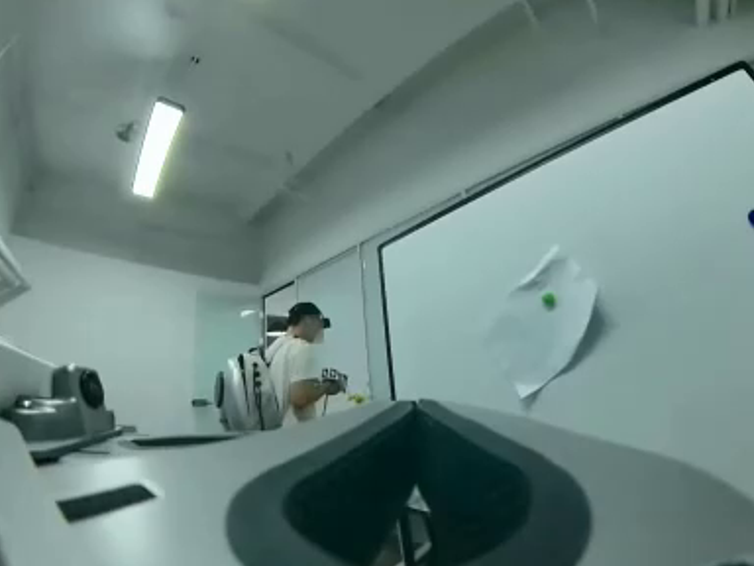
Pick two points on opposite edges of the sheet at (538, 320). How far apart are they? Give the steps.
Real size ≈ 21.8 cm
Opposite edges: (508, 290), (575, 357)
Size in pixels = √((575 - 508)² + (357 - 290)²) = 95 px
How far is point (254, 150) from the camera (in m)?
2.589
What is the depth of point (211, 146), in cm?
240.4
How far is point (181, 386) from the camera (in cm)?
258.3
